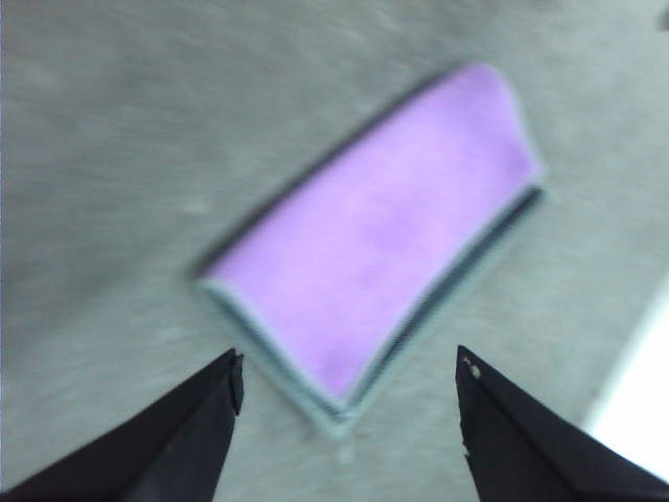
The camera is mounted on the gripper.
depth at the folded cloth at column 375, row 251	29.0 cm
depth at pixel column 369, row 164	29.5 cm
depth at pixel column 181, row 329	24.6 cm
depth at pixel column 451, row 225	32.4 cm
depth at pixel column 630, row 113	46.3 cm
depth at pixel column 392, row 473	29.8 cm
